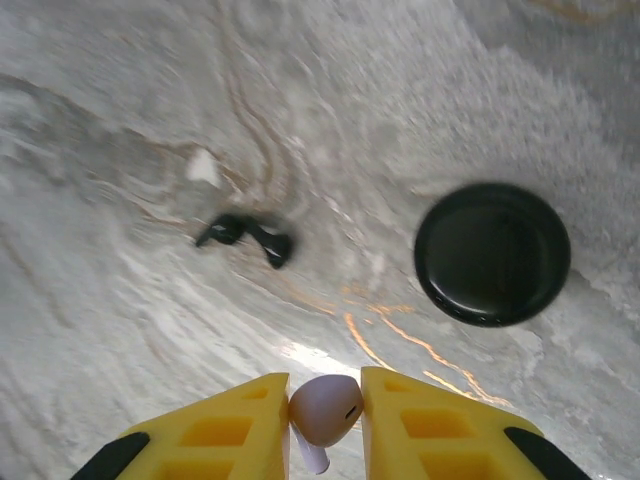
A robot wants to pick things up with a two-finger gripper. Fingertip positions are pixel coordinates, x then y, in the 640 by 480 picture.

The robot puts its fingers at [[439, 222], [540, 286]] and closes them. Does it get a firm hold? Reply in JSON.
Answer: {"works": false, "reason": "too_narrow"}

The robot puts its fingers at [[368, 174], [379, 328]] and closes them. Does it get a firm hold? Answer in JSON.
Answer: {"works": false, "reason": "misses"}

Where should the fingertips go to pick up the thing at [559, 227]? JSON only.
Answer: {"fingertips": [[405, 200], [583, 314]]}

